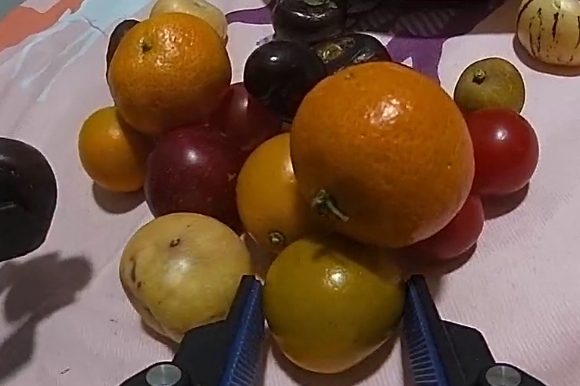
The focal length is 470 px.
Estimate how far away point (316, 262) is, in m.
0.111
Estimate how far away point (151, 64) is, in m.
0.148
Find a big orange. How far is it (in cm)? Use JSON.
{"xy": [382, 152], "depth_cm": 9.2}
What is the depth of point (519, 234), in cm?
14.1
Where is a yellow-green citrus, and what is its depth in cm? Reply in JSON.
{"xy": [333, 303], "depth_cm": 10.6}
